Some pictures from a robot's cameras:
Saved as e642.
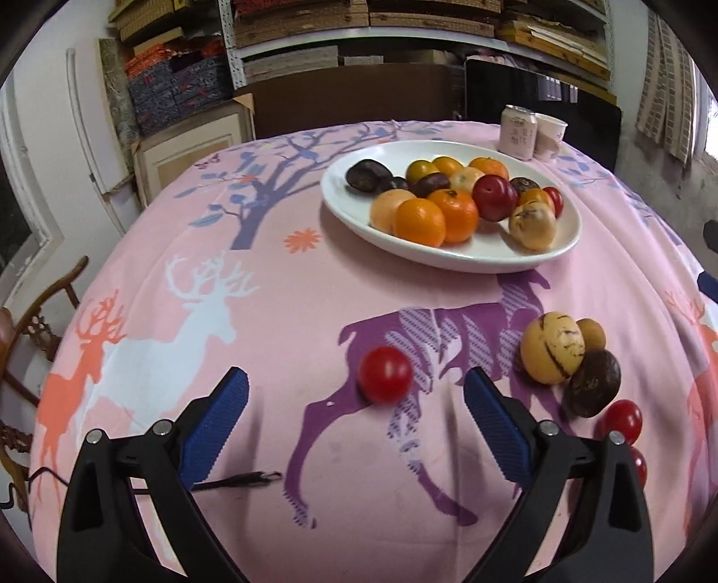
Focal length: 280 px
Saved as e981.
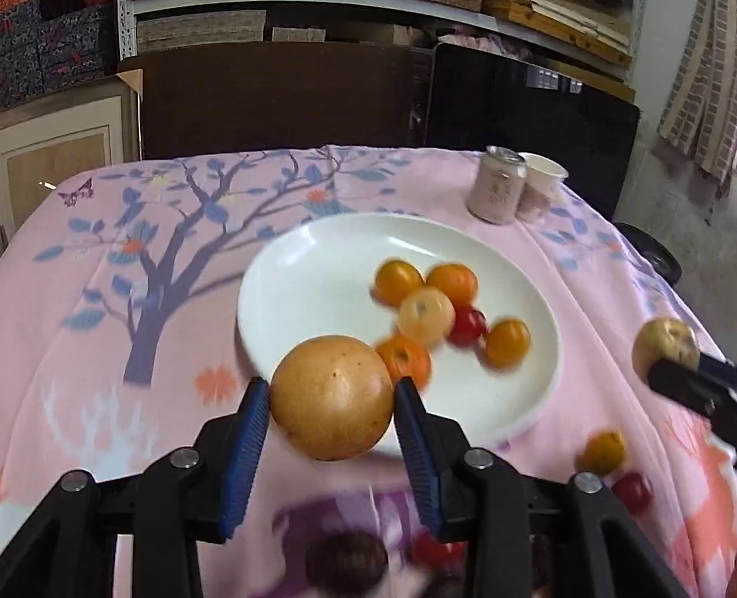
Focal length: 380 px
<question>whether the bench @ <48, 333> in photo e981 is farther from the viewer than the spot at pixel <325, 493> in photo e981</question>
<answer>yes</answer>
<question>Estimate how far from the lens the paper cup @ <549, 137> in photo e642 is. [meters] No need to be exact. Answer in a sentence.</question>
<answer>The distance between the lens and the paper cup @ <549, 137> in photo e642 is 0.33 m.</answer>
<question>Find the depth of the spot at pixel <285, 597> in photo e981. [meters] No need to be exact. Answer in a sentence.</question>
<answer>Looking through the camera, the spot at pixel <285, 597> in photo e981 is about 0.15 m away.</answer>
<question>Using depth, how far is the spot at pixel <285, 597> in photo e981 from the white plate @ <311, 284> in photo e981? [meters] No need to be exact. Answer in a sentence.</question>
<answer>The vector from the spot at pixel <285, 597> in photo e981 to the white plate @ <311, 284> in photo e981 has a length of 0.24 m.</answer>
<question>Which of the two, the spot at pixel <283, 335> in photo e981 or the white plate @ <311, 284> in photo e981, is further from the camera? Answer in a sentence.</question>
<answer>Of the spot at pixel <283, 335> in photo e981 and the white plate @ <311, 284> in photo e981, the one farther from the camera is the white plate @ <311, 284> in photo e981.</answer>
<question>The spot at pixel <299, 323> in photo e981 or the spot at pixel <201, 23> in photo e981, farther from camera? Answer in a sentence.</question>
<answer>In terms of distance to the camera, between the spot at pixel <299, 323> in photo e981 and the spot at pixel <201, 23> in photo e981 the larger belongs to the spot at pixel <201, 23> in photo e981.</answer>
